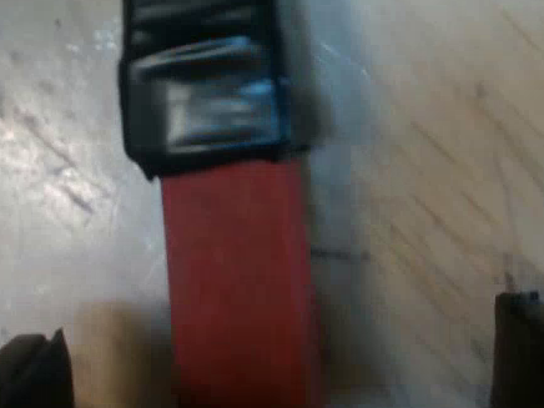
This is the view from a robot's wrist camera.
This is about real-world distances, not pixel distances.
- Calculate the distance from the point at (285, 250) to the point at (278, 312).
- Roughly 9 millimeters
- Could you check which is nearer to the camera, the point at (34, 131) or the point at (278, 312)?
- The point at (278, 312)
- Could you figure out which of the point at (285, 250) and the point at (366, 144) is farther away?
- The point at (366, 144)
